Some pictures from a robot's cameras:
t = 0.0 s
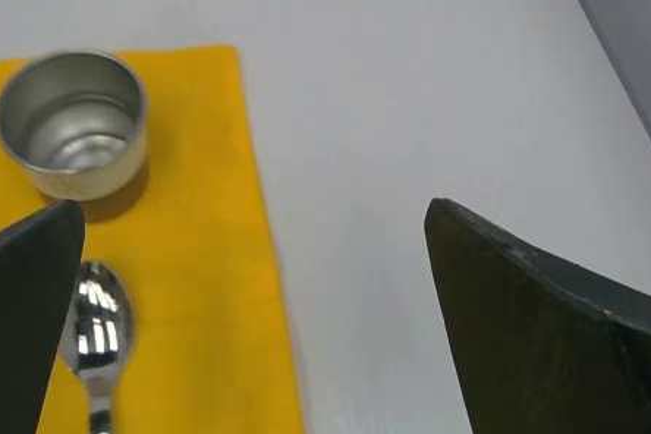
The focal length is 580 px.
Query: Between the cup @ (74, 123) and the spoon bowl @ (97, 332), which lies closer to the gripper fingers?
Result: spoon bowl
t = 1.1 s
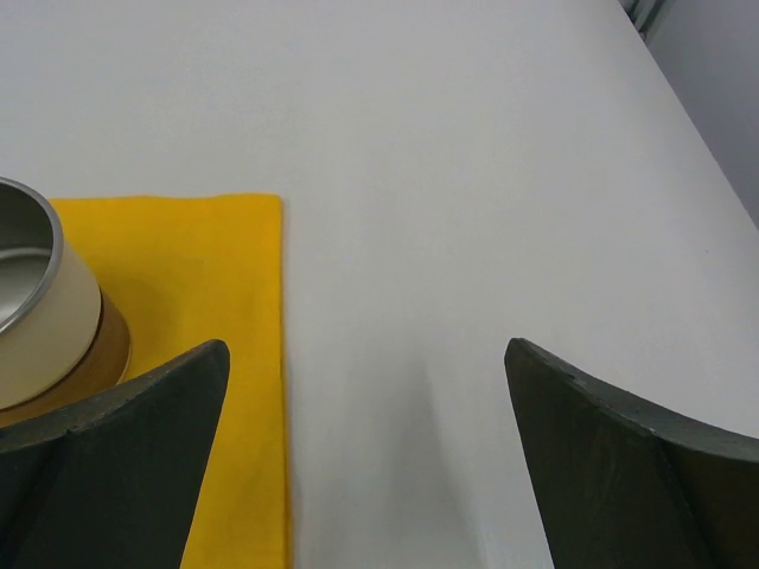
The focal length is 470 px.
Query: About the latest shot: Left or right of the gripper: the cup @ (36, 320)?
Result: left
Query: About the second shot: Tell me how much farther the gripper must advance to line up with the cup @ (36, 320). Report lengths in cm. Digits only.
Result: 0.7
